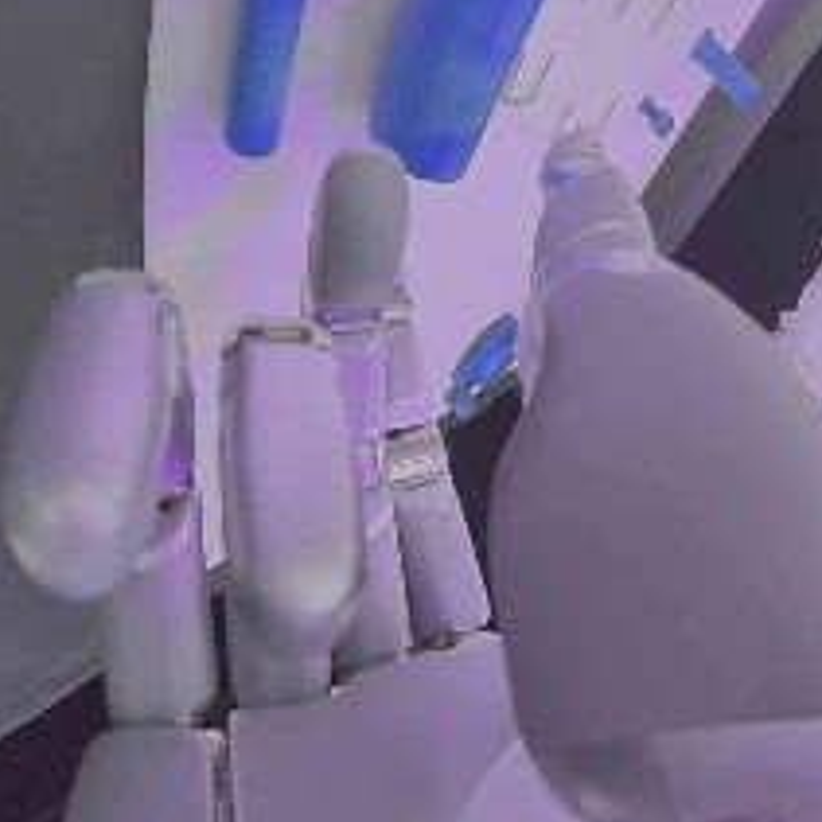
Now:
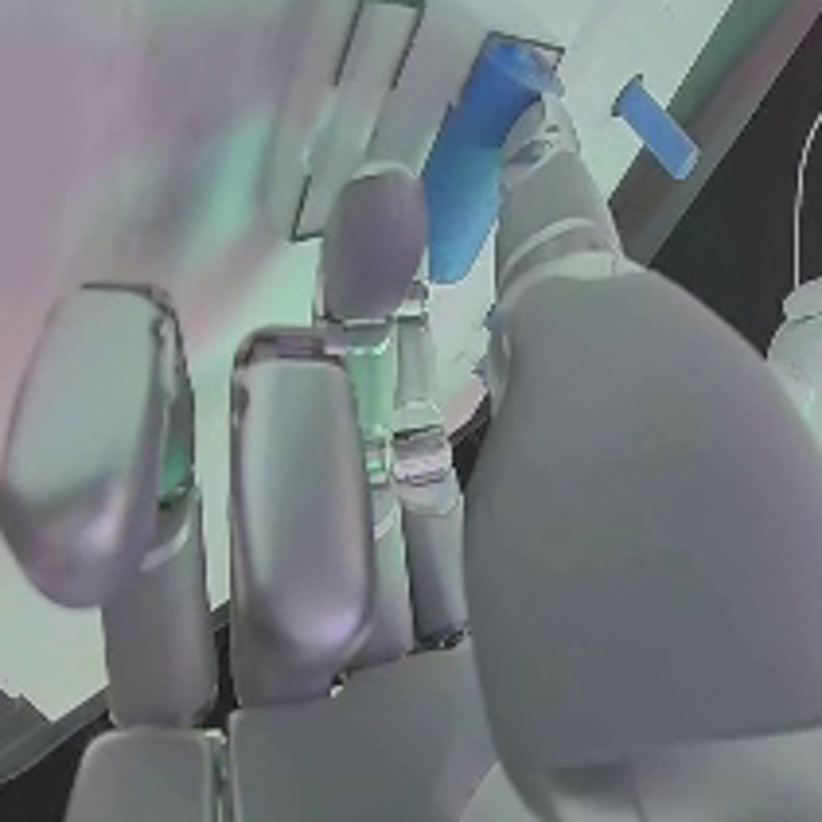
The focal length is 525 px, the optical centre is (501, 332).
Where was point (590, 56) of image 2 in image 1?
[680, 4]
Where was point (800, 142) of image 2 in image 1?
out of view
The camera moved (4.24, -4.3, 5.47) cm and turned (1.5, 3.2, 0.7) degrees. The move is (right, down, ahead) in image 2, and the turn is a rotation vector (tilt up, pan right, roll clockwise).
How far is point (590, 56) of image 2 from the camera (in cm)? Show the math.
In image 1: (680, 4)
Lens distortion: too large to triangulate
Depth by eye: about 19.9 cm
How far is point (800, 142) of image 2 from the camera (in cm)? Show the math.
In image 1: out of view, so can't triangulate
Depth by eye: about 61.3 cm
